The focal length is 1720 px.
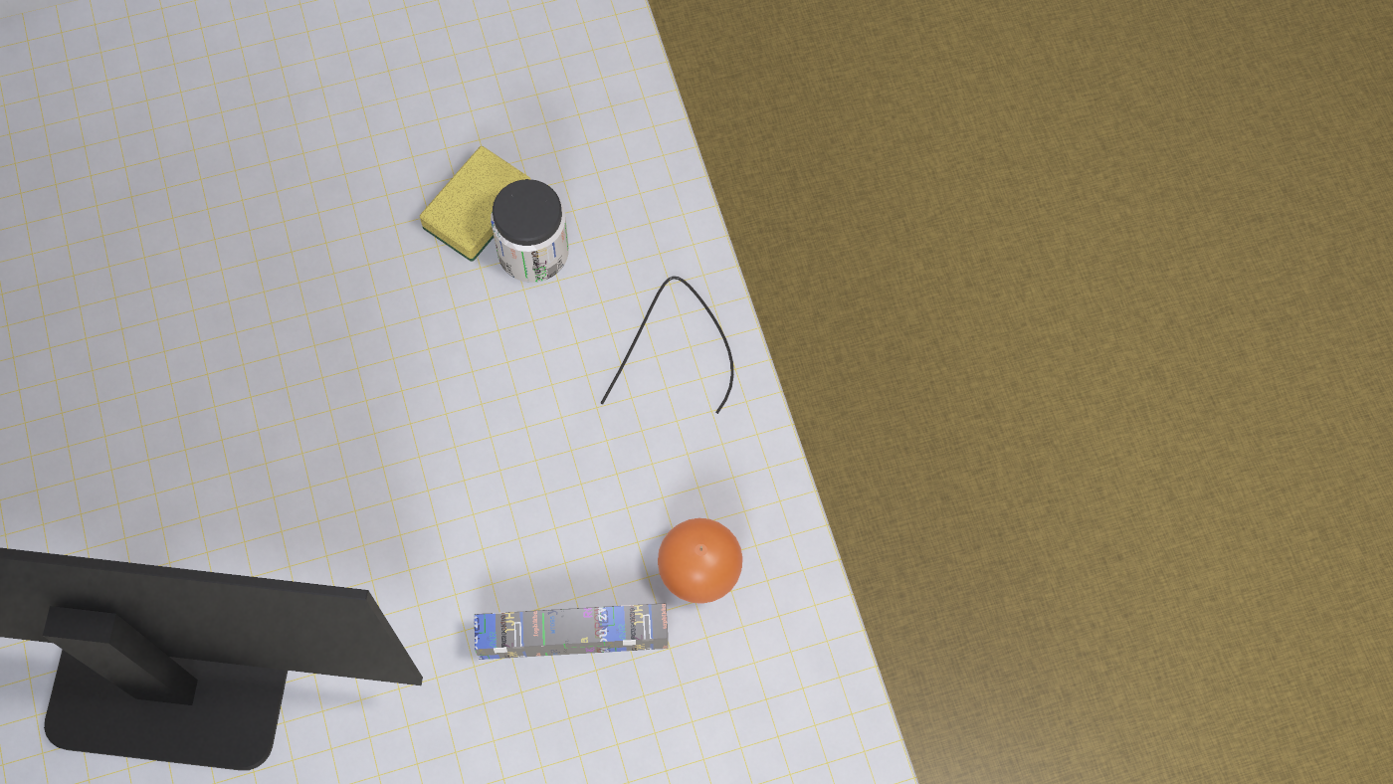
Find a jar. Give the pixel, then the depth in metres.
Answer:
(529, 231), 1.741 metres

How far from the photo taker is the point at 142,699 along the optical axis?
5.427ft

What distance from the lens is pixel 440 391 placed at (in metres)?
1.785

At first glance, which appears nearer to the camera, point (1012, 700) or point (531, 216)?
point (531, 216)

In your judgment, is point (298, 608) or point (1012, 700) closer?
point (298, 608)

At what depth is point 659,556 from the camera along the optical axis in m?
1.676

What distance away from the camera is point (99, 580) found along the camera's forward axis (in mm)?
1309

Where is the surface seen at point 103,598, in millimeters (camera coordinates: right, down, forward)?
(-472, 164, 1367)

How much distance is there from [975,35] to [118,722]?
180.3 centimetres

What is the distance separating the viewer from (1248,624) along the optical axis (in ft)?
8.150

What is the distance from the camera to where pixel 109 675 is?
5.063 ft

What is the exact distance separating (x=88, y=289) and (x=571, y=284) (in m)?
0.511

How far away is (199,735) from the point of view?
1.643 metres

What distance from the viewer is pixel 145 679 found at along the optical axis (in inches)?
60.69

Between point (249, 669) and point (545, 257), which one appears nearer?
point (249, 669)

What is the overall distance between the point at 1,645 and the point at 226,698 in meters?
0.233

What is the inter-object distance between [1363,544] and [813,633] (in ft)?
3.937

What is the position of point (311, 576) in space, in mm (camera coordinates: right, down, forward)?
(-383, 184, 1712)
